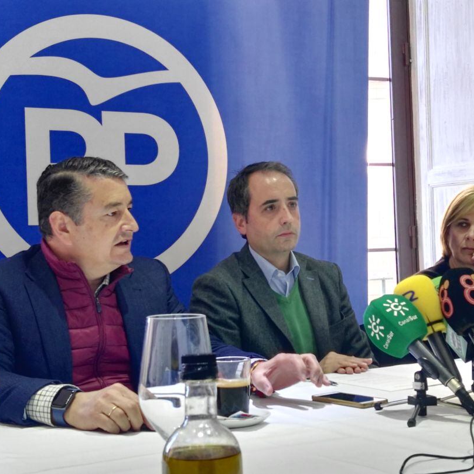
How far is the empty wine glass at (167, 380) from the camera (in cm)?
91.5
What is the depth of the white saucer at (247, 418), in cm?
130.3
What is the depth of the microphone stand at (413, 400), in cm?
137.8
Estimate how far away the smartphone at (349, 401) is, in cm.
151.4
